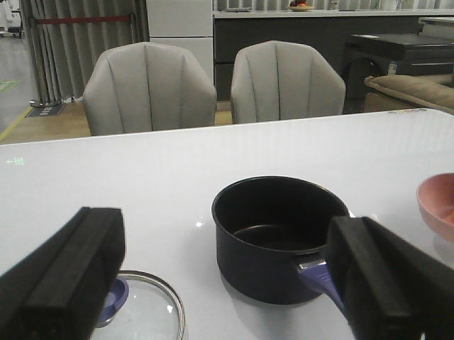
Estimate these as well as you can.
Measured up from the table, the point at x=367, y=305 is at 268mm.
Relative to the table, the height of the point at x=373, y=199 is 0mm.
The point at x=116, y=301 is 54mm above the table.
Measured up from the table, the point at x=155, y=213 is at 0mm.
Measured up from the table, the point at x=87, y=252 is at 278mm.
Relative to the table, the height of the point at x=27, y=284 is 279mm.
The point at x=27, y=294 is 279mm above the table.
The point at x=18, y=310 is 278mm above the table.
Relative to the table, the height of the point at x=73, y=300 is 276mm.
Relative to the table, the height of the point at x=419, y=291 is 276mm.
